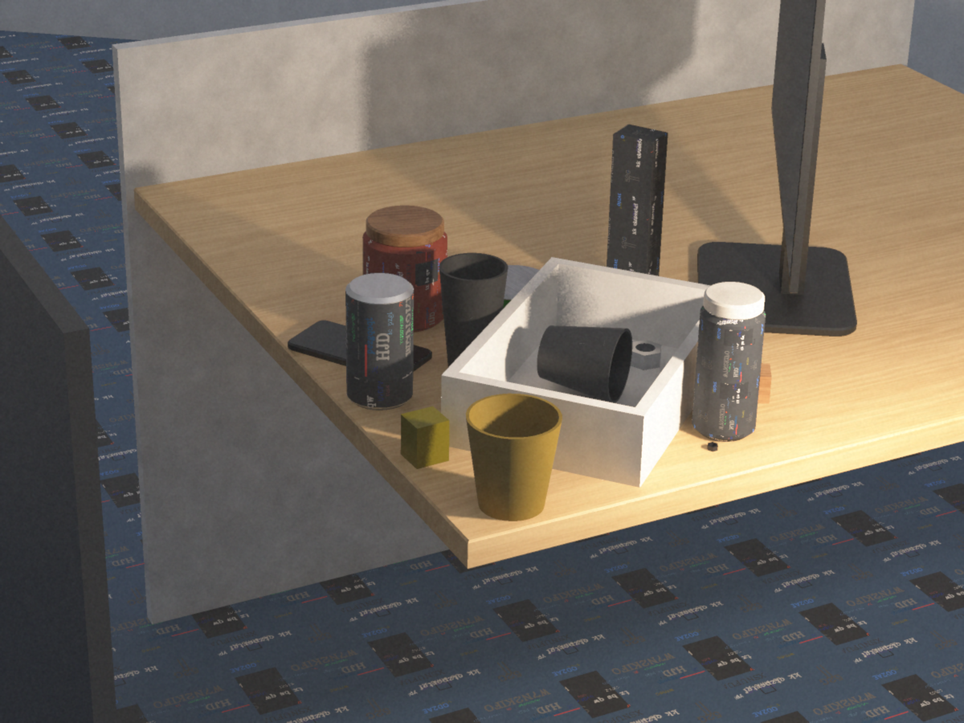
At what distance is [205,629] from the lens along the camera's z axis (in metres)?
2.85

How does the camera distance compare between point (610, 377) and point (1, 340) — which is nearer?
point (1, 340)

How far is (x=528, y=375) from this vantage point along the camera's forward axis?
2.14 metres

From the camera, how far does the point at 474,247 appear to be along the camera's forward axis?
243.8cm

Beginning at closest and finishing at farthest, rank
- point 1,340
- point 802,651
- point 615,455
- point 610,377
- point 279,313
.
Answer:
1. point 1,340
2. point 615,455
3. point 610,377
4. point 279,313
5. point 802,651

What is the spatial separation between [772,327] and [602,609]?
0.78 metres

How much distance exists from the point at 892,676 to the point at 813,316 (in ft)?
2.36

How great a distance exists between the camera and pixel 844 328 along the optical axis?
2.24 m

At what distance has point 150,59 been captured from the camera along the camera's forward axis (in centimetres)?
251.8

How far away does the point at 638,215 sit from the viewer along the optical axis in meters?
2.25

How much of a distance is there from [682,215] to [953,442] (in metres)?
0.56

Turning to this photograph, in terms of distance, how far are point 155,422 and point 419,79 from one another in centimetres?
55.9

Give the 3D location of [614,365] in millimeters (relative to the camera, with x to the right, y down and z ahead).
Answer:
(133, 4, 2117)

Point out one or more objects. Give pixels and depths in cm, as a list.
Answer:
- jar [409, 255]: 218.6 cm
- cup [586, 359]: 205.7 cm

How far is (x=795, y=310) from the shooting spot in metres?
2.28

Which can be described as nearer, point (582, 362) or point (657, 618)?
point (582, 362)

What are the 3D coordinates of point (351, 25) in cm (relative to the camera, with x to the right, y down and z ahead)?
(-16.2, -41.8, 262.3)

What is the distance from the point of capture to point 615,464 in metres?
1.95
